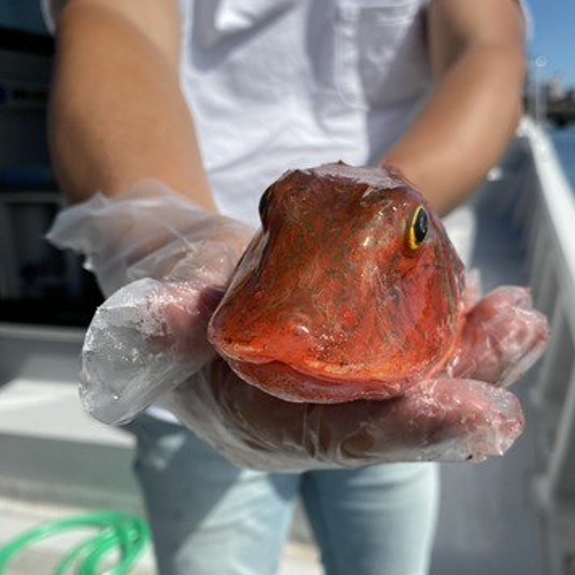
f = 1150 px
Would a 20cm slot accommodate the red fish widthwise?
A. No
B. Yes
B
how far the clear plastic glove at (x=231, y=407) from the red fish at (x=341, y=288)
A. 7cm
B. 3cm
A
